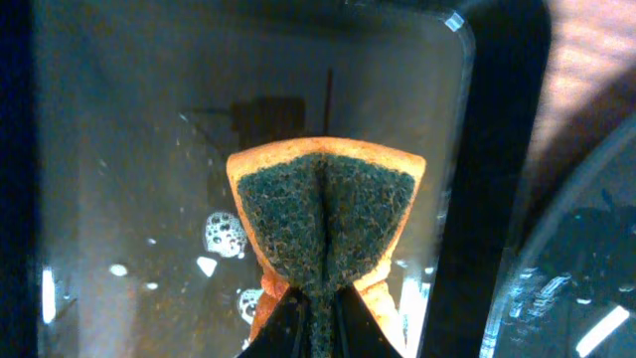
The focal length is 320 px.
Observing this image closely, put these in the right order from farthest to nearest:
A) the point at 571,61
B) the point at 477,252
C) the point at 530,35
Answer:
the point at 571,61
the point at 477,252
the point at 530,35

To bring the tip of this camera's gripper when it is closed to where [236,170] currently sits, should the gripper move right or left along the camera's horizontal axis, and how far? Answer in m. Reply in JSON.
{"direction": "left", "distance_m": 0.023}

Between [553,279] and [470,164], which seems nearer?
[470,164]

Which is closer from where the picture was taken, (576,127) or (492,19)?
(492,19)

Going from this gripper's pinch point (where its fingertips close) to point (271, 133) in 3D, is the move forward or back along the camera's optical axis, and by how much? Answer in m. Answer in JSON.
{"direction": "forward", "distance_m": 0.041}

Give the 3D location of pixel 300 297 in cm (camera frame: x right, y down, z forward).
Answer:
(-0.5, 2.9, 7.9)

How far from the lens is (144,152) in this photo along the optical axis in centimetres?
12.9

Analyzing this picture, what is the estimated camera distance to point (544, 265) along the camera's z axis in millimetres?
171

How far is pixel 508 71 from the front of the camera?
125mm

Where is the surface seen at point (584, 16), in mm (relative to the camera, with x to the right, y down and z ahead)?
(127, -78, 154)

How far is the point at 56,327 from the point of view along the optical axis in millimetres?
135

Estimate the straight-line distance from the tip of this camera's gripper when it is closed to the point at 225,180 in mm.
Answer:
66

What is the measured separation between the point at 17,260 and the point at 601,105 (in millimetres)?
270

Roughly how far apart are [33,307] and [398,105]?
17.3cm

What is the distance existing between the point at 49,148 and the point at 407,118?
5.74 inches

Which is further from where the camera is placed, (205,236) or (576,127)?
(576,127)

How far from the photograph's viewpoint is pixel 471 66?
0.143m

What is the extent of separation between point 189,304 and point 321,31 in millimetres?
131

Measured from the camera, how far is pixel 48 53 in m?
0.117

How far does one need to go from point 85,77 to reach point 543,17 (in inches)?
6.47

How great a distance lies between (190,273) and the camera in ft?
0.464

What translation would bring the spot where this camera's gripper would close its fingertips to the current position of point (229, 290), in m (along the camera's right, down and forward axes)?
(-0.041, 0.017, 0.051)

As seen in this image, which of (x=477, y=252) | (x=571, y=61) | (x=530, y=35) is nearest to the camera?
(x=530, y=35)

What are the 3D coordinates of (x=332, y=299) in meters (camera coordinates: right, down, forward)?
(0.003, 0.030, 0.081)

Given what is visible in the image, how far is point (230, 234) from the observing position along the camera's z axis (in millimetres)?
141

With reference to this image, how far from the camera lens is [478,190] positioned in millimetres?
136

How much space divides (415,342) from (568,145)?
12.9cm
